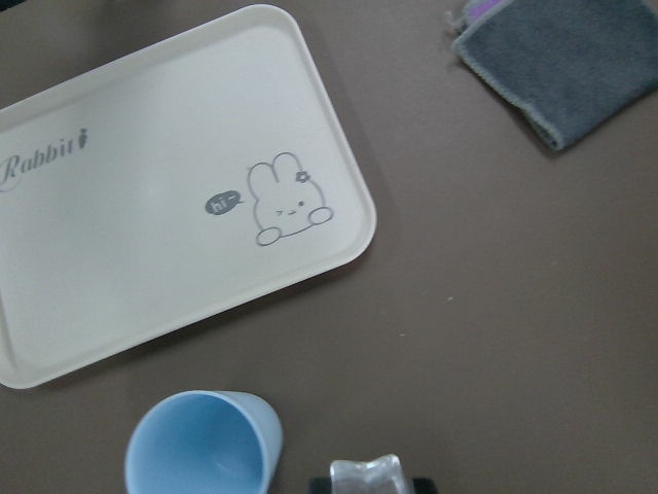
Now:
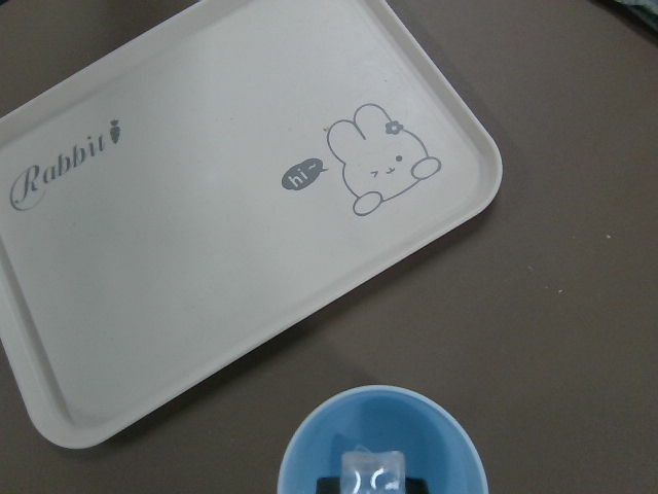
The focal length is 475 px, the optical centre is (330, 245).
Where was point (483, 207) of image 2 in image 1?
[353, 257]
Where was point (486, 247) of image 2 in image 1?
[352, 288]
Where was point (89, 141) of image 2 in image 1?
[62, 143]
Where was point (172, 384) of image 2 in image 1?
[93, 352]
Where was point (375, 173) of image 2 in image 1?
[280, 212]
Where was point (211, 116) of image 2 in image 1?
[160, 140]
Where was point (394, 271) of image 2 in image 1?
[277, 294]
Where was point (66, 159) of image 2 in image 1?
[41, 154]
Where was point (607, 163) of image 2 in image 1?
[463, 237]
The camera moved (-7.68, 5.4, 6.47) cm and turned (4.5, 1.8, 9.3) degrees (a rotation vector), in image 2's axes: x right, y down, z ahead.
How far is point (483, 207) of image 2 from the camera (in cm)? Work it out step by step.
Match in image 1: (353, 257)
Lens distortion: small
Without the rotation = (353, 257) rotated by (-4.5, -1.8, -9.3) degrees = (343, 292)
Shift in x = 343 - 483 = -140 px
Pixels from centre = 343 - 330 = 13 px
Depth = (focal length * move right - pixels from centre * move ahead) / shift = (475 * (-7.68) - 13 * 6.47) / (-140) = (-3648 - 84.11) / (-140) = -3732.11 / (-140) = 26.7 cm
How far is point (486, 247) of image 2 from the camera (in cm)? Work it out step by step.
Match in image 1: (352, 288)
Lens distortion: small
Without the rotation = (352, 288) rotated by (-4.5, -1.8, -9.3) degrees = (347, 323)
Shift in x = 347 - 486 = -139 px
Pixels from centre = 347 - 330 = 17 px
Depth = (focal length * move right - pixels from centre * move ahead) / shift = (475 * (-7.68) - 17 * 6.47) / (-139) = (-3648 - 109.99) / (-139) = -3757.99 / (-139) = 27.0 cm
